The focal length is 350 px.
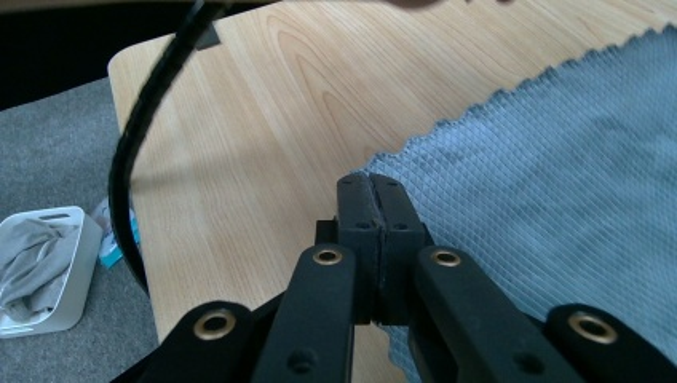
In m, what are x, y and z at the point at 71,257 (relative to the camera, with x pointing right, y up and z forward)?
(-0.576, -0.144, 0.743)

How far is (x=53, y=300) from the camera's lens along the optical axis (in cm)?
72.0

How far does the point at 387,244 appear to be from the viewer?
8.2 cm

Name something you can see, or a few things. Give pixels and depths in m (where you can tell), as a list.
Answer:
- grey carpet (50, 160): 0.925 m
- white bin (50, 265): 0.734 m
- cloth (561, 177)

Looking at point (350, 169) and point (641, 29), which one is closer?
point (350, 169)

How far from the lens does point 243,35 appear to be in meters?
0.289

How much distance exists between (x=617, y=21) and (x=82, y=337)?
3.294ft

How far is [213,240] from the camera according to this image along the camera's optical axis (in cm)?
18.6

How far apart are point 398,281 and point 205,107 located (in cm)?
20.8

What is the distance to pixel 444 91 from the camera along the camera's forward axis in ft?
0.804

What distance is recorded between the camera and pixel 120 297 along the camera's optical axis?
0.773 meters

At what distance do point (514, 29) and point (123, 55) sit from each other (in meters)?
0.322

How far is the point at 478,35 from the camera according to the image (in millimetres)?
280

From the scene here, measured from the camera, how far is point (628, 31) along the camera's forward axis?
0.276 m

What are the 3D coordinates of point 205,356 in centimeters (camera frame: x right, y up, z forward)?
(-2.0, -2.5, 5.2)

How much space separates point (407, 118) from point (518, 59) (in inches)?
4.26

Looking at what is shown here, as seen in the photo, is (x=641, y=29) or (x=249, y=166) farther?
(x=641, y=29)

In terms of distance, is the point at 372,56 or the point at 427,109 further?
the point at 372,56
